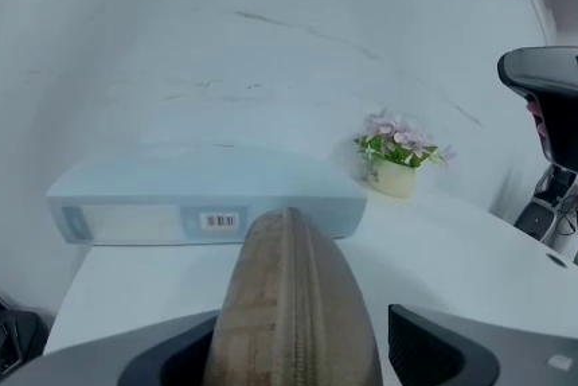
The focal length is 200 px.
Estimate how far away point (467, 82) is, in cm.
54.9
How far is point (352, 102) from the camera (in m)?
0.425
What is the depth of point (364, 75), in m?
0.404
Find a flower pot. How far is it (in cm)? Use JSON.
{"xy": [387, 178], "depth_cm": 45.4}
